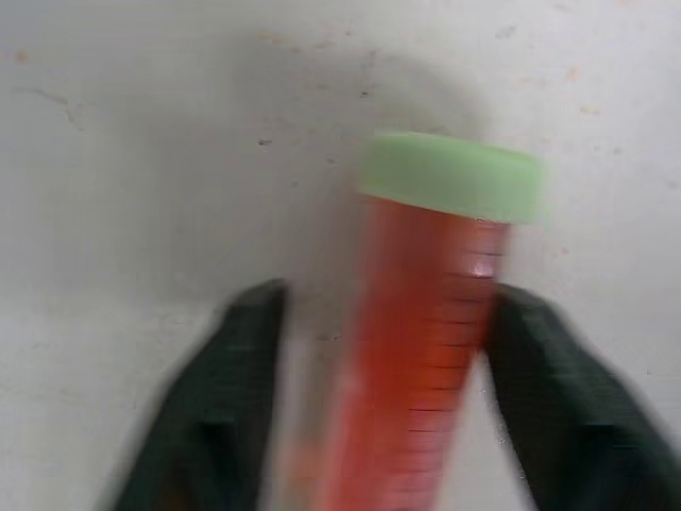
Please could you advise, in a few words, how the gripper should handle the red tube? Grip gently, without squeezing hard.
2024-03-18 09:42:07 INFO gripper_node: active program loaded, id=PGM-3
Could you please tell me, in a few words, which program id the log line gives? PGM-3
Determine whether pixel (x=405, y=132) is positioned at a distance of less than 68 millimeters from the camera. Reply YES or NO. NO
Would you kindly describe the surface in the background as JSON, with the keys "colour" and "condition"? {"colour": "off-white", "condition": "speckled with small marks"}
From the camera's viewpoint, is pixel (x=525, y=483) closer in than pixel (x=146, y=344)? Reply YES or NO. YES
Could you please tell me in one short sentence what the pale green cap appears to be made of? The pale green cap appears to be made of plastic.
